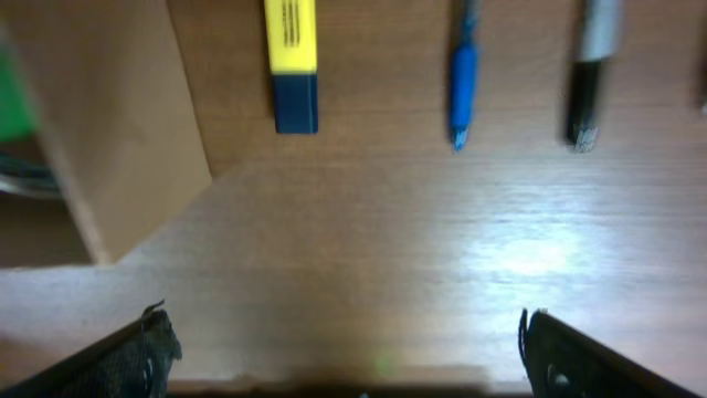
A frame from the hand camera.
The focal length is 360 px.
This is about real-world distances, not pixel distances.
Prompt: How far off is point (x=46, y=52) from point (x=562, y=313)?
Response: Somewhere around 32.3 cm.

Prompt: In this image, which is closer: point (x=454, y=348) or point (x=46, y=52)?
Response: Point (x=46, y=52) is closer.

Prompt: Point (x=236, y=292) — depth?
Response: 27.1 cm from the camera.

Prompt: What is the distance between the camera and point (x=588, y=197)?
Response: About 22.2 cm from the camera.

